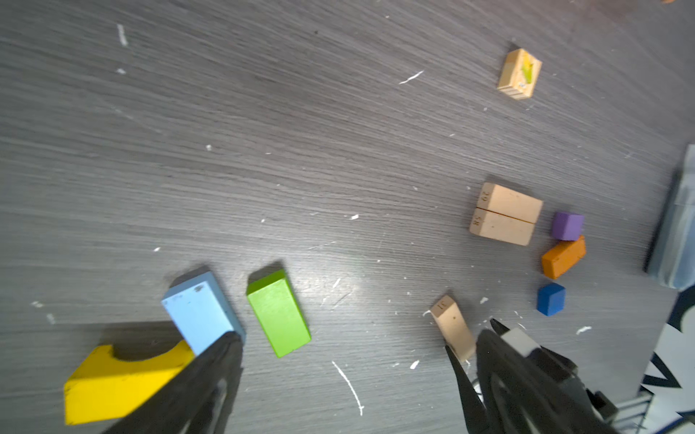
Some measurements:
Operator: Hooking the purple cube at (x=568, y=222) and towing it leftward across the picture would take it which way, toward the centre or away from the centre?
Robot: Toward the centre.
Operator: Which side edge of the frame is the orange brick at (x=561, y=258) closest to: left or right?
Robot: Right.
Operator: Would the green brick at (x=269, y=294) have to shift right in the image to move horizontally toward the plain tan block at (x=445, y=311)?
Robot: Yes.
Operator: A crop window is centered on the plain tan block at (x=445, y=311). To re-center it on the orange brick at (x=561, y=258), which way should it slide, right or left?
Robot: Right.
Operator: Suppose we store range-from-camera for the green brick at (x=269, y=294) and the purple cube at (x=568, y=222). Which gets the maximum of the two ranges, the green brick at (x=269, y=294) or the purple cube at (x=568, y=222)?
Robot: The purple cube.
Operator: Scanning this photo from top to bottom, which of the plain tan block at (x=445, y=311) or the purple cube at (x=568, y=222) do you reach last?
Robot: The plain tan block.
